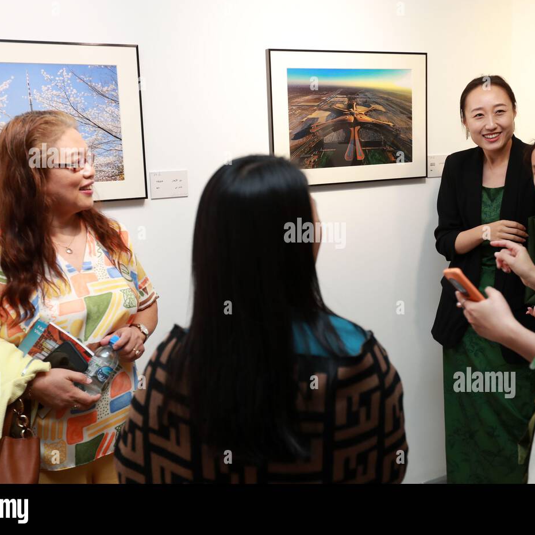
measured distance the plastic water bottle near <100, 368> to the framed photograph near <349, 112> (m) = 1.3
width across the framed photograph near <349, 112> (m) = 0.5
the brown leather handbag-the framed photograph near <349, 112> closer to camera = brown leather handbag
